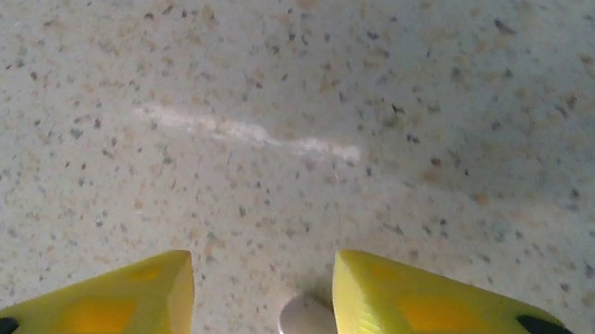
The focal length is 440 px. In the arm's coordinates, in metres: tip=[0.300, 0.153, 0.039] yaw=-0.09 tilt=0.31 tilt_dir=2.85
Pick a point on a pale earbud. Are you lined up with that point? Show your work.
Pale earbud: at (309, 328)
Where the gripper would land: (294, 195)
Offset right in the image ≈ 0.006 m
Offset up in the image ≈ -0.044 m
Image right, in the arm's axes = (cos(yaw), sin(yaw)) = (cos(-0.09), sin(-0.09)) = (0.996, -0.090)
Image up, in the arm's axes = (-sin(yaw), cos(yaw)) = (0.090, 0.996)
Move = offset right × image right + offset up × image up = 0.006 × (0.996, -0.090) + (-0.044) × (0.090, 0.996) = (0.002, -0.044) m
Goal = tip + move = (0.300, 0.153) + (0.002, -0.044) = (0.302, 0.109) m
Length of the move = √(0.002² + (-0.044)²) = 0.044 m
Lined up (within 0.02 m)? 0.044 ≥ 0.02, so no
